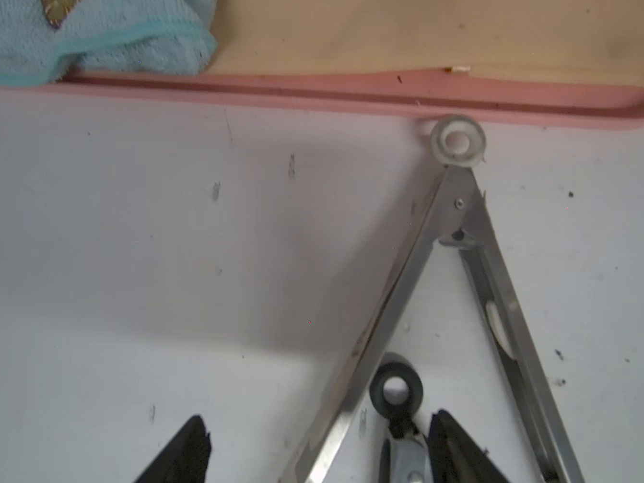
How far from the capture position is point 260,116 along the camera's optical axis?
6.56 inches

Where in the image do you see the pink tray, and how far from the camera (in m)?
(304, 95), 0.164 m

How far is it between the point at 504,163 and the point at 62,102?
0.232 metres

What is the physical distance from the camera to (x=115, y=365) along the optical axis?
0.154 meters

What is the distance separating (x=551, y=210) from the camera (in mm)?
154

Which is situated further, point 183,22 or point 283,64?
point 283,64

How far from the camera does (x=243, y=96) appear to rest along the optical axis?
162 millimetres

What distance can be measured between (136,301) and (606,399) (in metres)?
0.220

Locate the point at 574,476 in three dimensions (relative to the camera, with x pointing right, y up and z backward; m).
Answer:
(0.095, -0.083, -0.123)

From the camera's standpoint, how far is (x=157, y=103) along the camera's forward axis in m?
0.170

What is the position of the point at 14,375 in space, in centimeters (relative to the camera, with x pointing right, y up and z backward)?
(-15.4, -6.3, -15.6)

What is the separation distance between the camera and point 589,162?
6.14 inches

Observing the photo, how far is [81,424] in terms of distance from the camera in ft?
0.497

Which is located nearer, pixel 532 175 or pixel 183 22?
pixel 183 22

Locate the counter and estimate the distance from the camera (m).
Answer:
(105,263), 0.161 m

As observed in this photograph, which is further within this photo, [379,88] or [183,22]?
[379,88]

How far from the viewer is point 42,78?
0.509ft

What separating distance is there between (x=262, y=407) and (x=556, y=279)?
0.146 m

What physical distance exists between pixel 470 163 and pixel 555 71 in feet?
0.185
